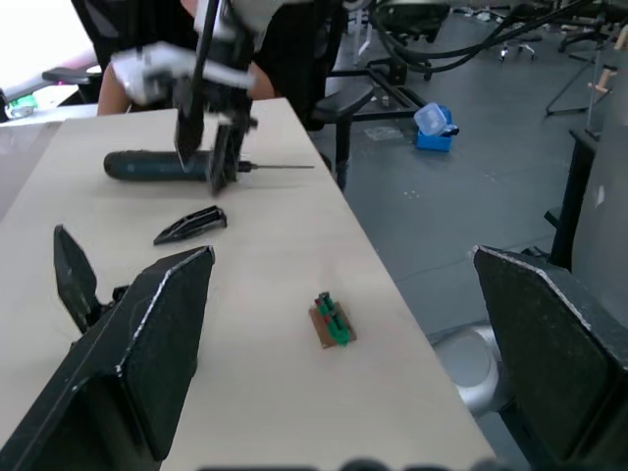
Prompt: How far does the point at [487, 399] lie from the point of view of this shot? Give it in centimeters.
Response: 38.4 cm.

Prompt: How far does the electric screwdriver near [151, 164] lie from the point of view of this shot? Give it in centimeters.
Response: 47.5 cm.

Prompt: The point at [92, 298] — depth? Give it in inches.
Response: 8.8 in.

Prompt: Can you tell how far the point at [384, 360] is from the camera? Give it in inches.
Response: 11.5 in.

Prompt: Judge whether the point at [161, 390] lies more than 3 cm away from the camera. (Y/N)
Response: Y.

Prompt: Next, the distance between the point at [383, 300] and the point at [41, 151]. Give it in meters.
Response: 0.567 m.

